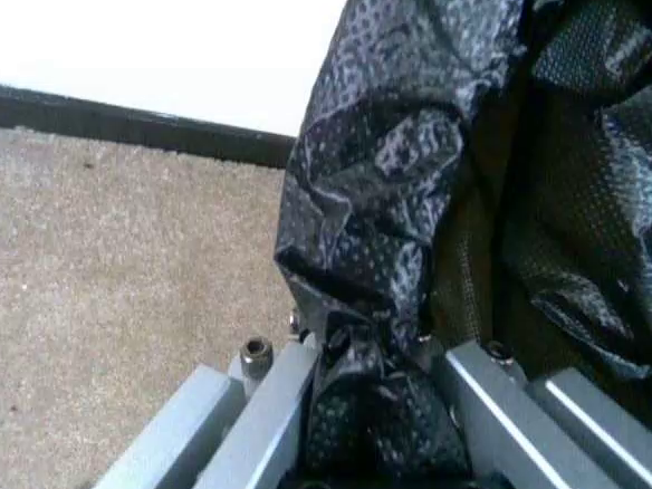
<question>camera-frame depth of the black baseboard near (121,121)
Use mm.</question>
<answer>445</answer>
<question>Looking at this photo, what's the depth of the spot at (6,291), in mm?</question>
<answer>375</answer>
